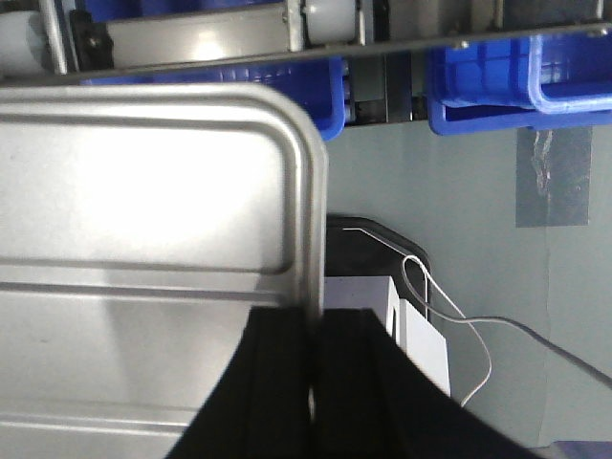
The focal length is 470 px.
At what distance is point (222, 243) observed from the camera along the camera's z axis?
0.406 ft

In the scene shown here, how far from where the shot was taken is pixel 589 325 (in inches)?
40.08

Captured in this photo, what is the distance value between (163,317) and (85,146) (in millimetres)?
50

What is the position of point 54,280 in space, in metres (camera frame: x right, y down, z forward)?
(-0.067, 0.018, 0.128)

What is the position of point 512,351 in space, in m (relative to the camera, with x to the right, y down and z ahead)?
(0.522, 0.348, 1.199)

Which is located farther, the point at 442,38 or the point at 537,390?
the point at 537,390

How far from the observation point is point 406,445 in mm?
68

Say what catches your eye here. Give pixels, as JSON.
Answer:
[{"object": "cable", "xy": [469, 319]}]

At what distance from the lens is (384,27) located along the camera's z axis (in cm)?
24.3

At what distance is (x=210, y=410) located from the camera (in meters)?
0.079

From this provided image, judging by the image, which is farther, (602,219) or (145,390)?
(602,219)

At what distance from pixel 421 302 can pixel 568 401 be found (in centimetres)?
57.2

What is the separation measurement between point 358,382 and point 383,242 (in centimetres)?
93.4

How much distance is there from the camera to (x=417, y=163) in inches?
37.98

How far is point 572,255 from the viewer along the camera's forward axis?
93.5 centimetres

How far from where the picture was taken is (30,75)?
0.252 meters

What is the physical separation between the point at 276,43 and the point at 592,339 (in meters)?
1.099

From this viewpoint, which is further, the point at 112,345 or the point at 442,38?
the point at 442,38
